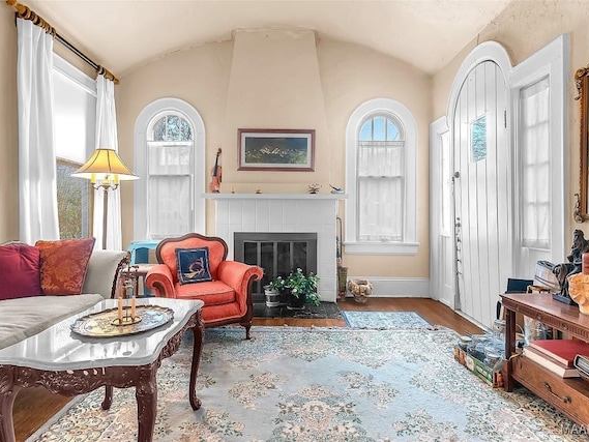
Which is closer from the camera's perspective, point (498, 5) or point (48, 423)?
point (48, 423)

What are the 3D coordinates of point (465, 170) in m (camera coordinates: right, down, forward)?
(1.87, -0.56, 3.84)

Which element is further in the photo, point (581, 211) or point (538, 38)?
point (538, 38)

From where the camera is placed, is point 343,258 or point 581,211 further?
point 343,258

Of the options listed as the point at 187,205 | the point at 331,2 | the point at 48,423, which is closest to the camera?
the point at 48,423

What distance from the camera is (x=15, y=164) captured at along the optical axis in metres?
3.05

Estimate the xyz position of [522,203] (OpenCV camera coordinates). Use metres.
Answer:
(1.93, -0.15, 2.97)

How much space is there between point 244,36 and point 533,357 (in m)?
4.55

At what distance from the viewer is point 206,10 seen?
4040 millimetres

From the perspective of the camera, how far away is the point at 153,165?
4876mm

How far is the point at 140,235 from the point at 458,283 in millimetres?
4098

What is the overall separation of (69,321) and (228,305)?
56.4 inches

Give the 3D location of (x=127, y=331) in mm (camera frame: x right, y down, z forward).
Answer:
(-735, 488, 1553)

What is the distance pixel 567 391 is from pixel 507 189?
1.76m

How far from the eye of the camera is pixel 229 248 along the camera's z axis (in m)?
4.48

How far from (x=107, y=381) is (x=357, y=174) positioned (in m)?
4.08

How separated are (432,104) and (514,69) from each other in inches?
75.2

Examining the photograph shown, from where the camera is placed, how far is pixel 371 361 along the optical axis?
2669 millimetres

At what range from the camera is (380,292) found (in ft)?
15.9

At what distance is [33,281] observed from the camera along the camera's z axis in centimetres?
263

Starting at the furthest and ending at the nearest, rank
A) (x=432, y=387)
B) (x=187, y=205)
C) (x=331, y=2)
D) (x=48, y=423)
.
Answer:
(x=187, y=205)
(x=331, y=2)
(x=432, y=387)
(x=48, y=423)

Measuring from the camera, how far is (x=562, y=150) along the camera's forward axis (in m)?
2.46

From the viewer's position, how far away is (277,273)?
14.8 ft
